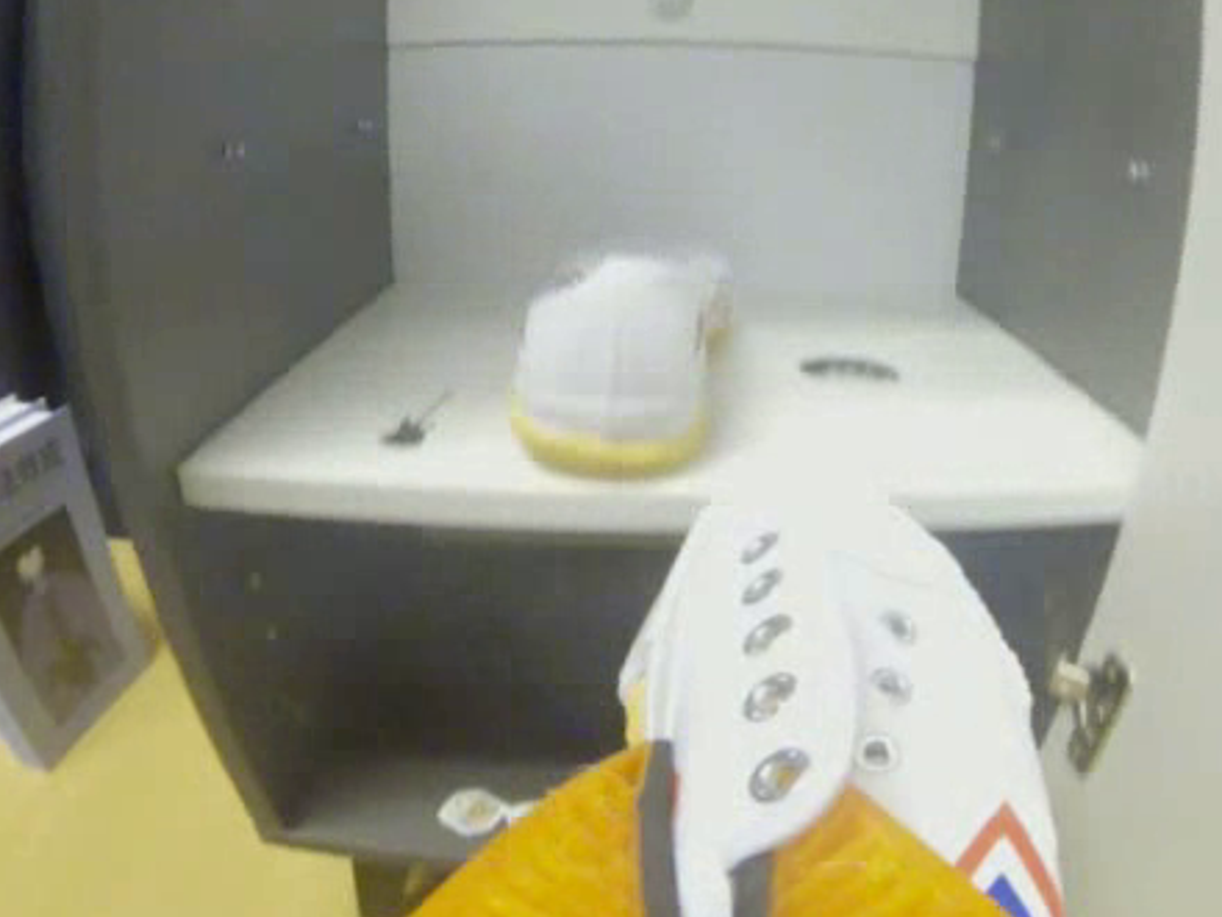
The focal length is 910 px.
Q1. What's the minimum gripper opening that fits around the white shoe at (620, 340)?
a. 1.4 in
b. 2.2 in
A1. b

Q2. From this vantage point, how far off is the white shoe at (620, 340)?
a. 2.2 in
b. 10.1 in
c. 4.8 in
d. 21.5 in
A2. b

